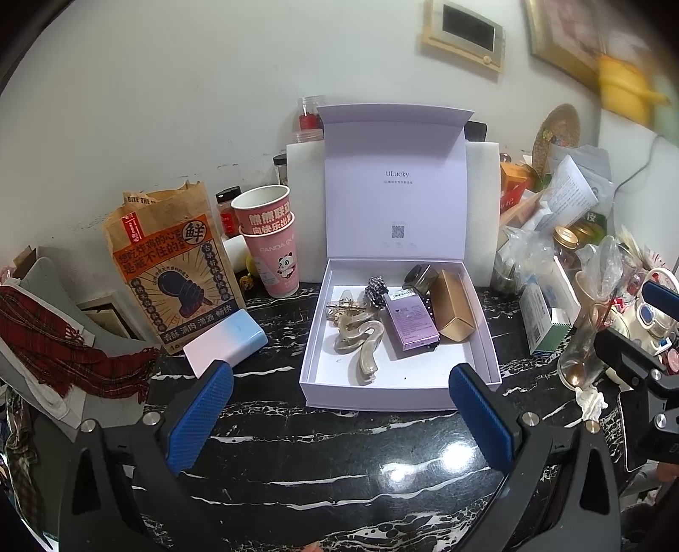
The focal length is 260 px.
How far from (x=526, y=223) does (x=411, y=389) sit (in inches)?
13.32

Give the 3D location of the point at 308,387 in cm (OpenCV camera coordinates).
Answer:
(-3.2, 10.6, 26.3)

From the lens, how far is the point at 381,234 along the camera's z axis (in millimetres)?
398

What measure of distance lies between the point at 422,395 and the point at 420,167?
319mm

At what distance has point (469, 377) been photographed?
9.3cm

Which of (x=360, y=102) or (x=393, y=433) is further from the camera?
(x=360, y=102)

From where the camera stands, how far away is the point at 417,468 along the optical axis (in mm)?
223

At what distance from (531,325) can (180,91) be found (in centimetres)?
82.7

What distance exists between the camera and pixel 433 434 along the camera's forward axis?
25.2 cm

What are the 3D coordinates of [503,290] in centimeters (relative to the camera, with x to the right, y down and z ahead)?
(28.8, 0.5, 39.0)

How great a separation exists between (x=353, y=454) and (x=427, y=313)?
0.21 metres

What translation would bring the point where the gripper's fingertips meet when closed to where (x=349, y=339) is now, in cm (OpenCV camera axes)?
(1.5, 3.1, 19.5)

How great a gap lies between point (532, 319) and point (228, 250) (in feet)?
1.82

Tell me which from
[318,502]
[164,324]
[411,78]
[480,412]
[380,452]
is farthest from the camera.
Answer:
[411,78]

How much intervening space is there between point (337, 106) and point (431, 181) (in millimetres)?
180

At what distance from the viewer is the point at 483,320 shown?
0.30m

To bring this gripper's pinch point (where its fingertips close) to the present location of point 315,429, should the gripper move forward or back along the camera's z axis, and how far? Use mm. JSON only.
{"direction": "forward", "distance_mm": 141}

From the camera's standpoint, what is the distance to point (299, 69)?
40.4cm

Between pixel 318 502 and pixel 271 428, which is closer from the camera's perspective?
pixel 318 502

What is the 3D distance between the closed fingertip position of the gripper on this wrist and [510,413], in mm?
87

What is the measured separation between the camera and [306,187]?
1.292ft

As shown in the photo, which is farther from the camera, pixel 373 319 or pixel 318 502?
pixel 373 319

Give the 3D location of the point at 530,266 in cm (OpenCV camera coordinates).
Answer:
(30.0, -3.3, 32.6)

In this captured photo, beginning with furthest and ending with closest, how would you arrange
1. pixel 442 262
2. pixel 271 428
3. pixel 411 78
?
pixel 411 78 → pixel 442 262 → pixel 271 428

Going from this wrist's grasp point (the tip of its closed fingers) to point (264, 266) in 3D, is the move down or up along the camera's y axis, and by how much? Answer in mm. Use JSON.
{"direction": "up", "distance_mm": 68}

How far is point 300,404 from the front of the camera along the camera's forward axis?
0.977 feet

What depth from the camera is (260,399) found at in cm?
30.4
